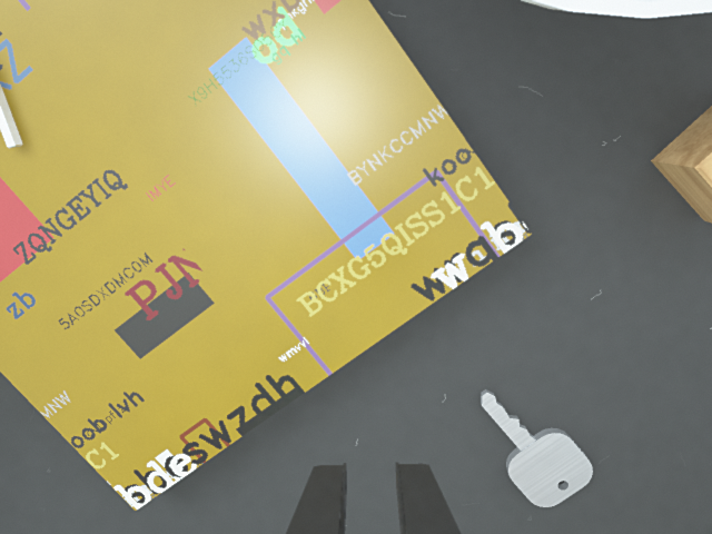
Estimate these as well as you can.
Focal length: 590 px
Q: depth of the key @ (541, 458)
Report lengths in cm. Leave out the unit.
A: 21.6
Q: I'm trying to figure out how much farther back the surface at (658, 363) is than the surface at (146, 21). Any idea? Report lengths in cm. Leave out the unit.
A: 4.3
Q: Where along the depth axis is the book @ (217, 215), counting from the camera? Report lengths in cm. Leave out the unit.
A: 18.1
Q: Range to the surface at (171, 329)? Report lengths in cm. Leave out the unit.
A: 19.0
Q: Compute the depth of the surface at (481, 97) in camera coordinates. Report lengths in cm. Leave out the unit.
A: 18.8
